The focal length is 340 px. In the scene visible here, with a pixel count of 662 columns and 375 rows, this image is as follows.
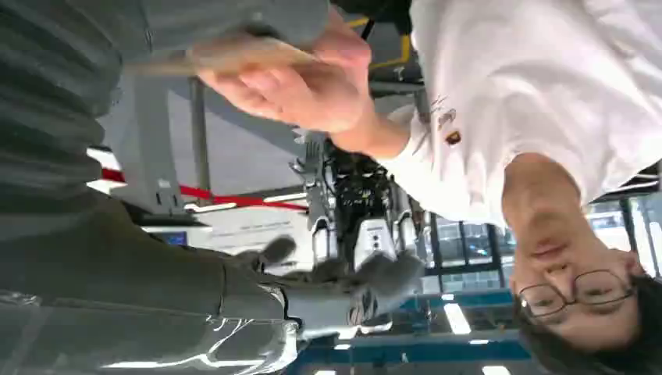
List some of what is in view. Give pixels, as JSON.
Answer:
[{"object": "card", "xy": [233, 56]}]

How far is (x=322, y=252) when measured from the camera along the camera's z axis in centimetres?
191.5

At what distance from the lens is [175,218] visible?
51.22 inches
